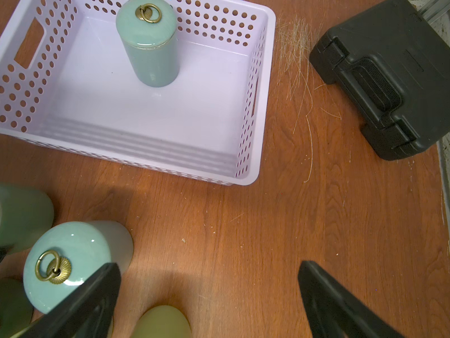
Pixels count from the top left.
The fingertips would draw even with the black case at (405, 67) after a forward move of 27.3 cm.
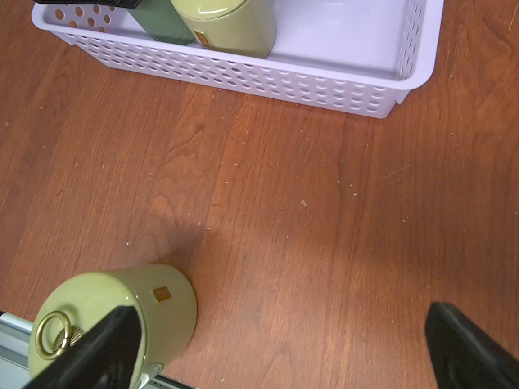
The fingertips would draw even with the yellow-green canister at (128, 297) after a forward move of 6.9 cm.
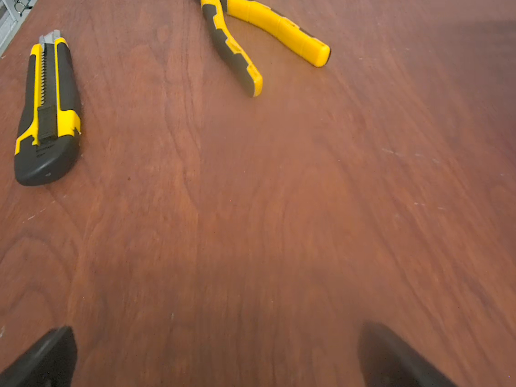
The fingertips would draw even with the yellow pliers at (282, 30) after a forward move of 21.2 cm.
